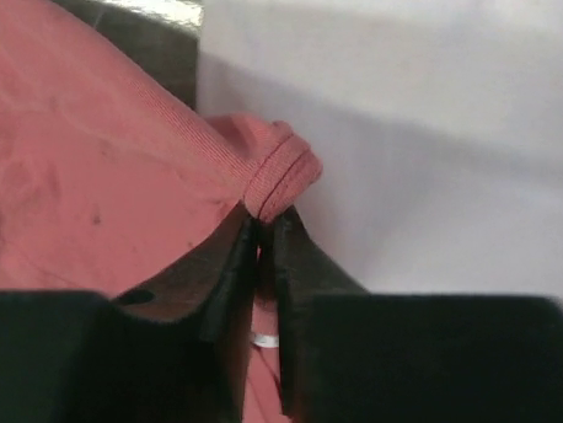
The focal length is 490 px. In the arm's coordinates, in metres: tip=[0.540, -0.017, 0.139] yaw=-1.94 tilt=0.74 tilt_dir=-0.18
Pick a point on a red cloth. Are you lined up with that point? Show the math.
Red cloth: at (43, 167)
Going straight down, the gripper lands at: (310, 152)
Gap right in the picture ≈ -0.163 m
Gap up in the picture ≈ -0.015 m
Picture right, in the arm's axes = (cos(yaw), sin(yaw)) = (cos(-1.94), sin(-1.94)) = (-0.361, -0.933)
Picture up, in the arm's axes = (-sin(yaw), cos(yaw)) = (0.933, -0.361)
Move = gap right × picture right + gap up × picture up = -0.163 × (-0.361, -0.933) + (-0.015) × (0.933, -0.361) = (0.045, 0.157) m
Target = tip + move = (0.540, -0.017) + (0.045, 0.157) = (0.585, 0.140) m
Distance to move = √(0.045² + 0.157²) = 0.163 m
Lined up (within 0.02 m)? 0.163 ≥ 0.02, so no
